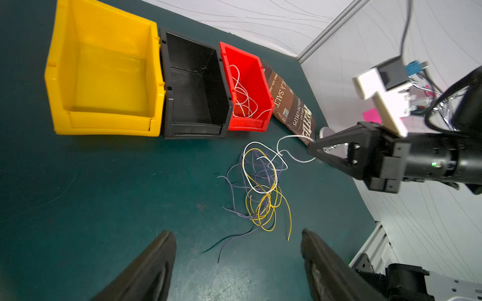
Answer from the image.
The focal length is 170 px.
In the picture, would the yellow bin seen at (104, 83) be moved right or left to get to the red plastic bin seen at (258, 112)?
[A] left
[B] right
Answer: B
Does sliding the yellow bin seen at (104, 83) across to the red plastic bin seen at (258, 112) bring it closer to the camera or take it farther from the camera?
[A] closer
[B] farther
Answer: B
i want the black bin seen at (198, 111) where the yellow bin seen at (104, 83) is. how far left/right, up/down and forward/back in camera terms?
[A] left 137 mm; up 28 mm; back 84 mm
[B] right 137 mm; down 28 mm; back 84 mm
[C] right 137 mm; up 28 mm; back 84 mm
[D] left 137 mm; down 28 mm; back 84 mm
Answer: A
